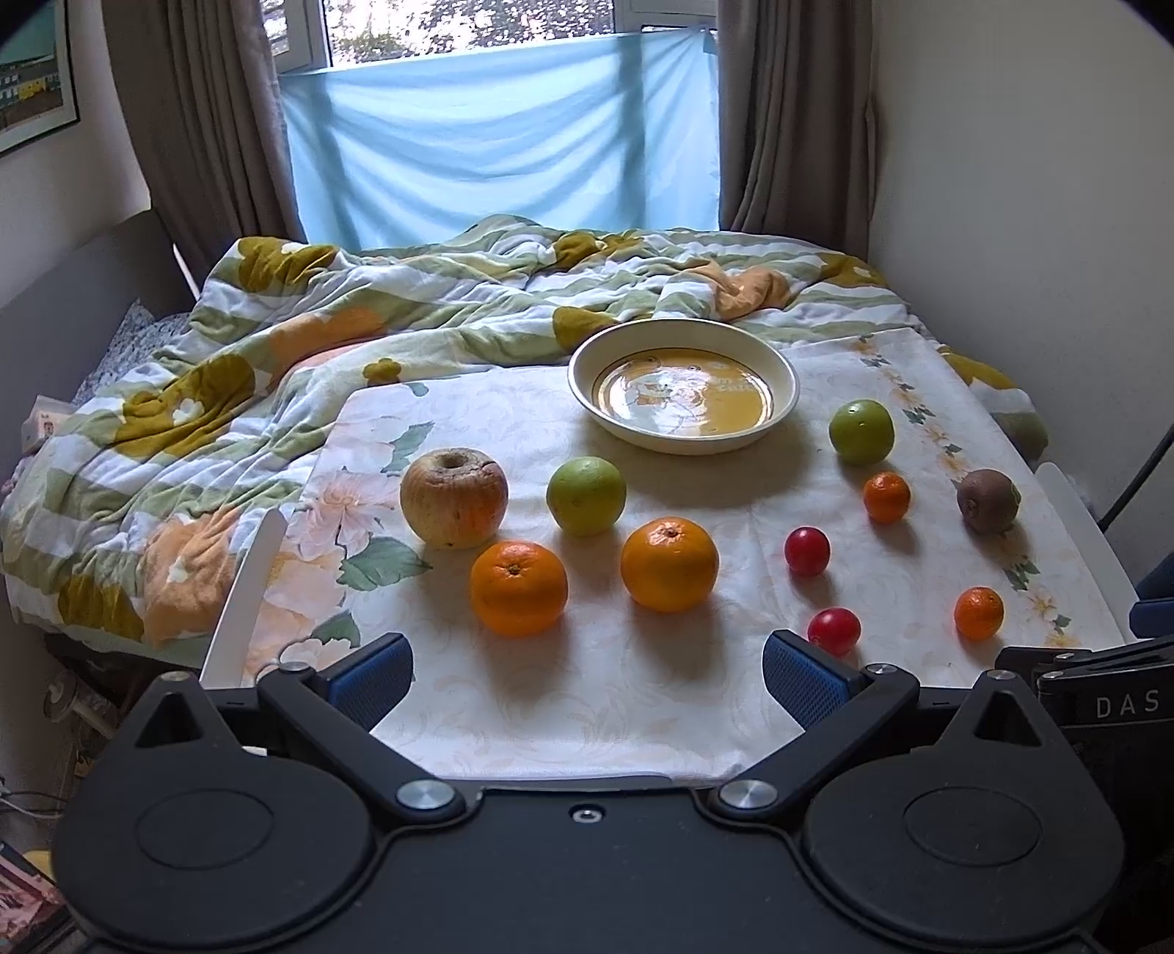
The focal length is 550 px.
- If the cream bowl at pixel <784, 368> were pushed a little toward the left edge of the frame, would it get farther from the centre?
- No
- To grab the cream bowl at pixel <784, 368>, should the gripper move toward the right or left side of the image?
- Right
